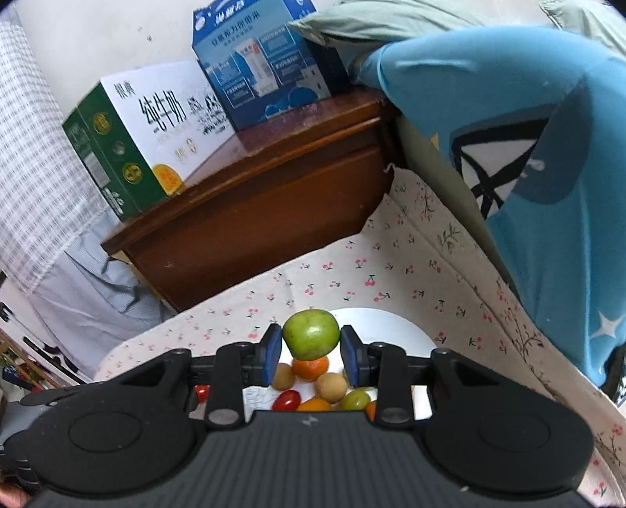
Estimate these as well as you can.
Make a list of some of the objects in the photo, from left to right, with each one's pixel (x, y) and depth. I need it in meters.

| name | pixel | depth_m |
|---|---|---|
| white green milk box | [139, 134] | 0.316 |
| blue cardboard box | [259, 69] | 0.459 |
| light brown round fruit | [284, 379] | 0.252 |
| red small fruit | [289, 400] | 0.236 |
| brown wooden cabinet | [295, 183] | 0.369 |
| orange fruit | [310, 371] | 0.248 |
| orange fruit | [314, 404] | 0.215 |
| light brown round fruit | [331, 387] | 0.226 |
| white plate | [371, 325] | 0.276 |

